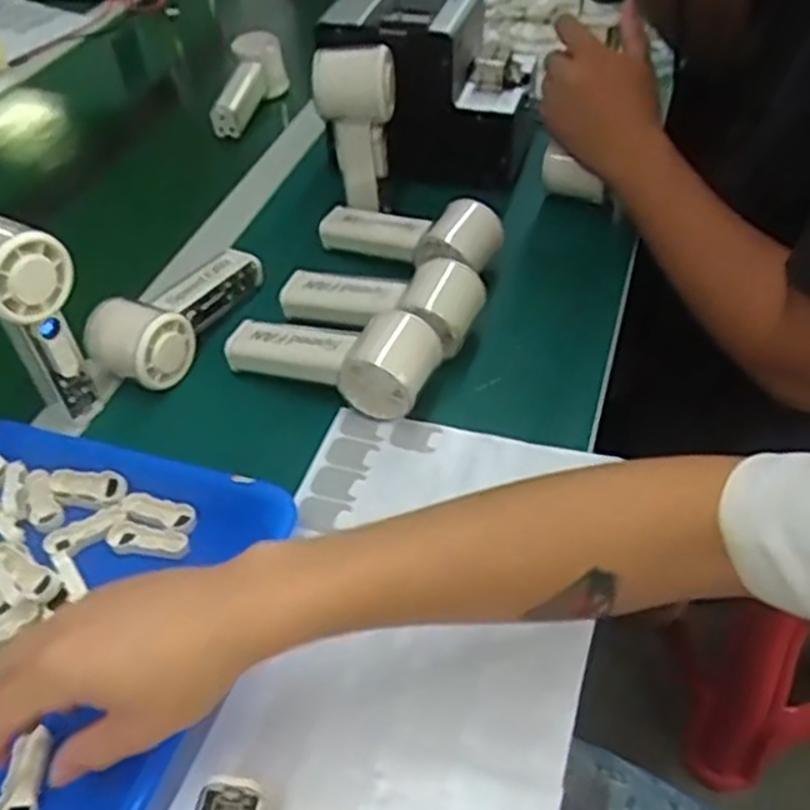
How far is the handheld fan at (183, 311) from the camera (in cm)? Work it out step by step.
Edge pixels: (229, 249), (123, 379)
Real size ≈ 13.1 cm
Apparent size = √((229 − 123)² + (379 − 249)²) = 168 px
Focal length ≈ 810 px
Distance = focal length × real size / apparent size = 810 × 13.1 / 168 = 63.2 cm
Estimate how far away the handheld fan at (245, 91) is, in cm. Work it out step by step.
Edge pixels: (268, 31), (234, 139)
Real size ≈ 12.6 cm
Apparent size = √((268 − 234)² + (139 − 31)²) = 113 px
Distance = focal length × real size / apparent size = 810 × 12.6 / 113 = 90.3 cm
